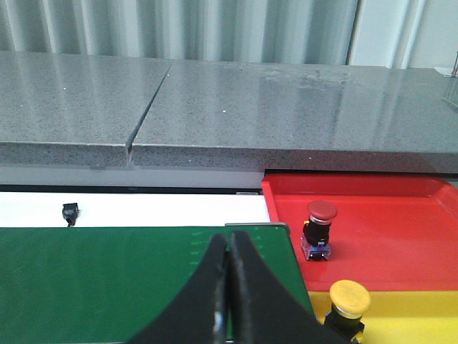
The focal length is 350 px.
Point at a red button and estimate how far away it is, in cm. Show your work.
Position in the image: (322, 209)
Edges: (308, 210), (337, 210)
Span in pixels = 337 - 308 = 29 px
True span ≈ 3.6 cm
Distance from the camera = focal length × true span / span in pixels = 350 × 3.6 / 29 = 43.4 cm
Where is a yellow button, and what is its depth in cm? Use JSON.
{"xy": [351, 297], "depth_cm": 33.4}
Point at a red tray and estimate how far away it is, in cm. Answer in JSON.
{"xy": [393, 241], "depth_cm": 51.7}
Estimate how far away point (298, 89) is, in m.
0.868
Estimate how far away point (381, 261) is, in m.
0.480
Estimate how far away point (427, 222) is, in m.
0.561
